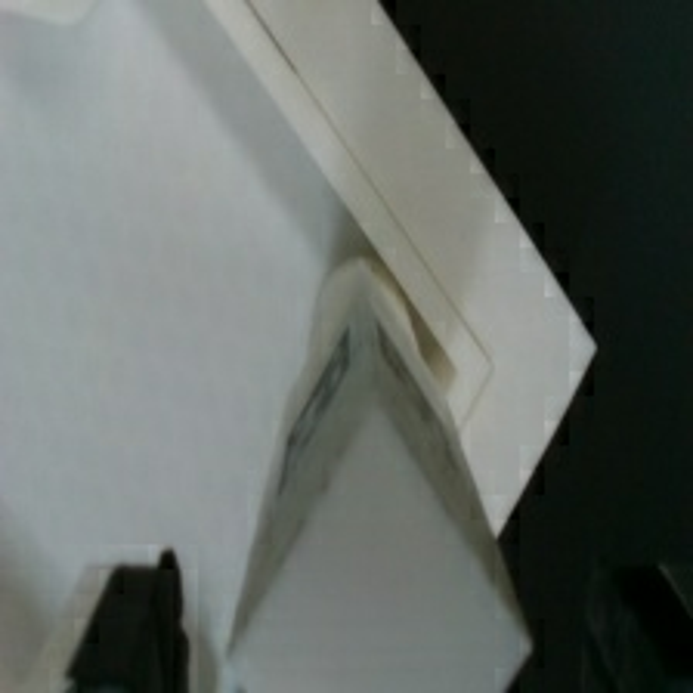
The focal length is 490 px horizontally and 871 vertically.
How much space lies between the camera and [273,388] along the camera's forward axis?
0.164 metres

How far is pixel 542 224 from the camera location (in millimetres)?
158

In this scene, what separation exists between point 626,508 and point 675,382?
29 mm

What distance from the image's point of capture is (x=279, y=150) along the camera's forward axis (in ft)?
0.502

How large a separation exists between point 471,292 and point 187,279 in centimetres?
9.0

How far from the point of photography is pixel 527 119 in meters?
0.154

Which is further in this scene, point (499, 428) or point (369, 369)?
point (499, 428)

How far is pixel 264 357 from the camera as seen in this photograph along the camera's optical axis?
16.3 centimetres

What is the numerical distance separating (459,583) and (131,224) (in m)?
0.127

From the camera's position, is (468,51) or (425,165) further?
(468,51)

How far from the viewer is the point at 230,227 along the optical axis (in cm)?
15.6

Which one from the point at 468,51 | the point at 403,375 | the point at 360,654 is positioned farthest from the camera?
the point at 468,51

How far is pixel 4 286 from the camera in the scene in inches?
6.23

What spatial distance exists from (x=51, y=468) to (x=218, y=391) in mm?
60

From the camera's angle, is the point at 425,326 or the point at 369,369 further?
the point at 425,326

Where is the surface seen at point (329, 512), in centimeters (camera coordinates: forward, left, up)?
(6.9, 0.3, -1.4)

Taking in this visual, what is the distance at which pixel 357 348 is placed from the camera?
0.297ft

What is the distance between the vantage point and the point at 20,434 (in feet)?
0.543

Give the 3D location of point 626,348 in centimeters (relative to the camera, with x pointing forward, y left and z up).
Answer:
(16.5, -9.2, -0.1)

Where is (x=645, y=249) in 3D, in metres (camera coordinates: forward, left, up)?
(0.160, -0.096, 0.017)

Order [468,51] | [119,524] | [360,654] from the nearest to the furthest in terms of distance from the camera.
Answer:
[360,654] → [468,51] → [119,524]

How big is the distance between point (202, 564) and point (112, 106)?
0.296 feet

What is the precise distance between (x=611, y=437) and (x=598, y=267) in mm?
34
